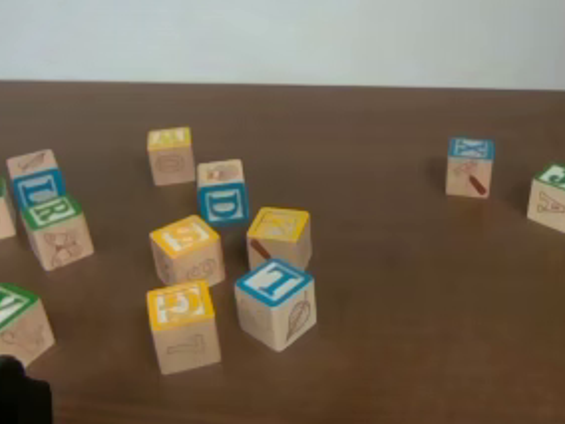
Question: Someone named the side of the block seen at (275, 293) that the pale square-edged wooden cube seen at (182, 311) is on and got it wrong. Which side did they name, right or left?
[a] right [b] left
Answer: [a]

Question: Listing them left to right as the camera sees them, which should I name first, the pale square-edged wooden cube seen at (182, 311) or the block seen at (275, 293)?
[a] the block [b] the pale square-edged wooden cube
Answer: [b]

